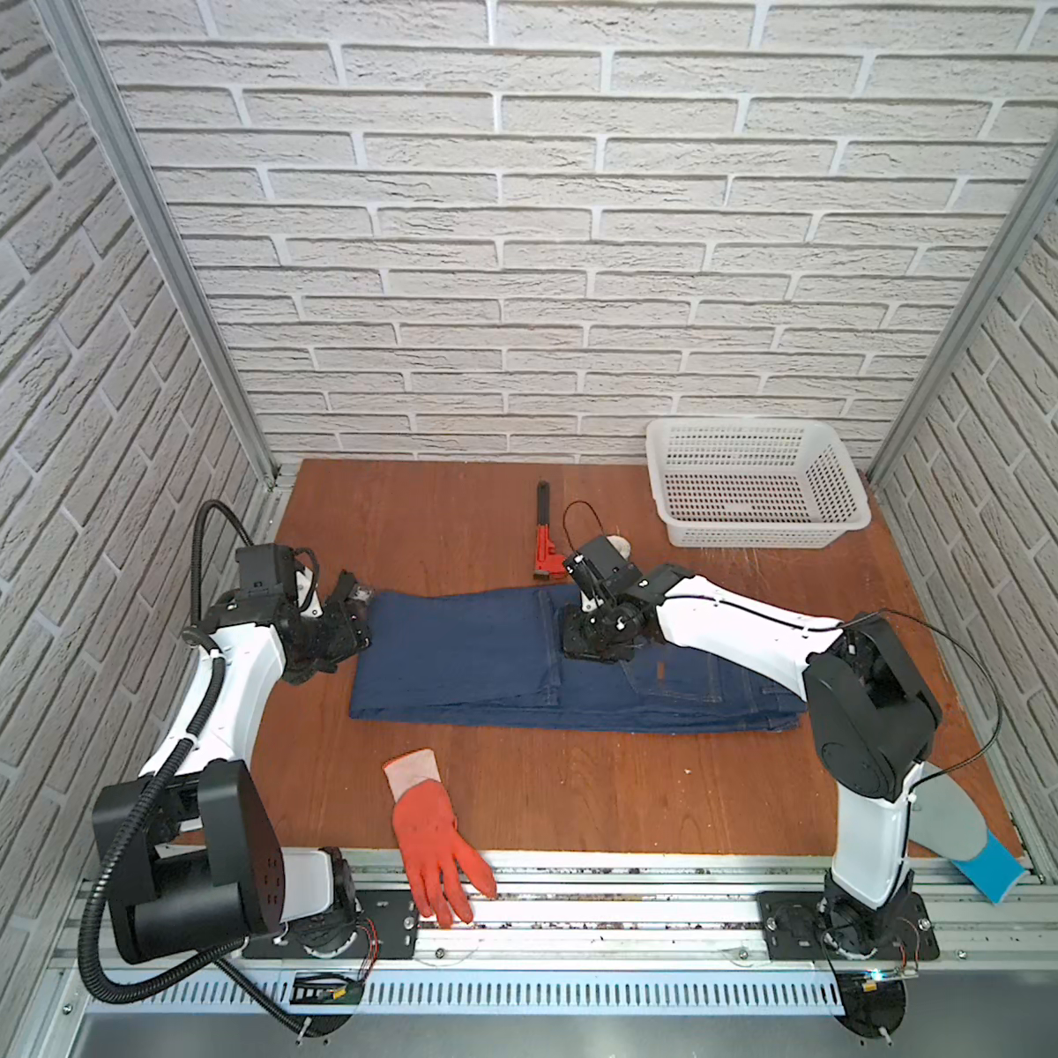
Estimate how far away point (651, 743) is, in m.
0.906
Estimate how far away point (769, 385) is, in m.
1.145
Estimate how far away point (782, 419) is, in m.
1.195
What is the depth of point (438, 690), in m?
0.933
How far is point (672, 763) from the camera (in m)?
0.885
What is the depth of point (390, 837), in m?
0.816
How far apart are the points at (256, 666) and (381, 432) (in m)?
0.742
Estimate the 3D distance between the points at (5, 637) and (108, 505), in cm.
21.0
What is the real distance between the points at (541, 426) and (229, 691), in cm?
80.8
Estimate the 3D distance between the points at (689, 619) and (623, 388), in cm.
61.6
